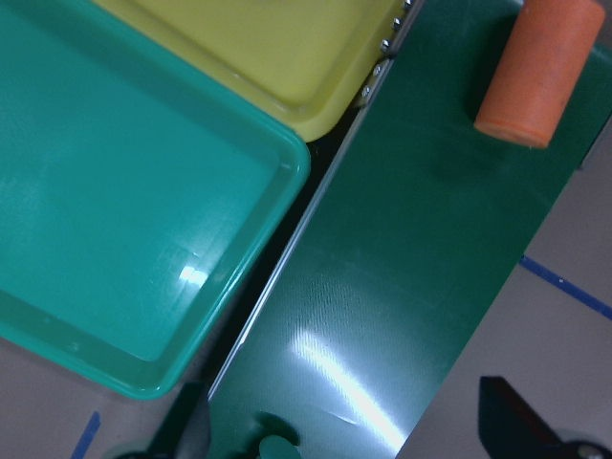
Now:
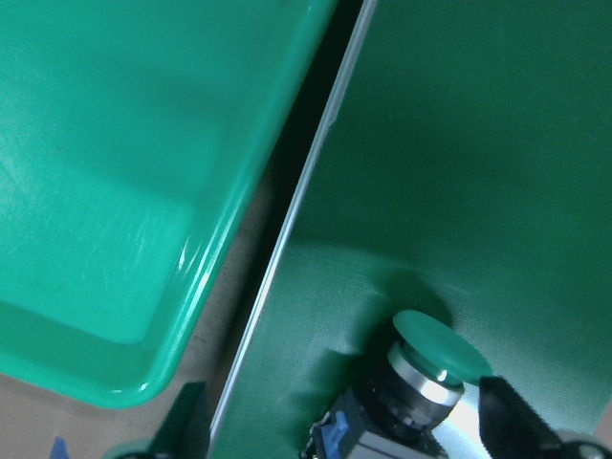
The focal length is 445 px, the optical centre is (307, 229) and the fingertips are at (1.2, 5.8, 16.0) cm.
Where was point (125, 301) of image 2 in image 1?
[151, 336]
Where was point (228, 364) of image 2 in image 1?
[208, 379]
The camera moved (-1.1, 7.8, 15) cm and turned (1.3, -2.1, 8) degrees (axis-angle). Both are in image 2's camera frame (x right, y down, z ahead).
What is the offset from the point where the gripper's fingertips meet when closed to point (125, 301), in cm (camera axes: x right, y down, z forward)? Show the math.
Same point in image 1: (151, 336)
Lens distortion: small
With the camera's turn undone = (151, 336) rotated by (-1.3, 2.1, -8) degrees = (185, 365)
Parallax in y = 365 - 301 = 64 px
Pixels from centre = 365 - 229 = 136 px
Depth = (focal length * move down - pixels from centre * move ahead) / parallax = (445 * 7.8 - 136 * 15) / 64 = (3471 - 2040) / 64 = 1431 / 64 = 22.4 cm
Right of the camera = (x - centre x) * depth / focal length = (125 - 307) * 22.4 / 445 = -9.2 cm
Down from the camera = (y - centre y) * depth / focal length = (301 - 229) * 22.4 / 445 = 3.6 cm
From the fingertips = (right, down, depth) - fingertips = (-9.2, 3.6, 22.4) - (1.2, 5.8, 16.0) = (-10.4, -2.2, 6.4) cm
Between the fingers? no
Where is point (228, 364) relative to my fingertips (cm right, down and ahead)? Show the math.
Same point in image 1: (208, 379)
Lens distortion: small
With the camera's turn undone = (208, 379) rotated by (-1.3, 2.1, -8) degrees = (247, 401)
Parallax in y = 401 - 364 = 37 px
Pixels from centre = 401 - 229 = 172 px
Depth = (focal length * move down - pixels from centre * move ahead) / parallax = (445 * 7.8 - 172 * 15) / 37 = (3471 - 2580) / 37 = 891 / 37 = 24.1 cm
Right of the camera = (x - centre x) * depth / focal length = (228 - 307) * 24.1 / 445 = -4.3 cm
Down from the camera = (y - centre y) * depth / focal length = (364 - 229) * 24.1 / 445 = 7.3 cm
From the fingertips = (right, down, depth) - fingertips = (-4.3, 7.3, 24.1) - (1.2, 5.8, 16.0) = (-5.5, 1.5, 8.1) cm
Between the fingers? no
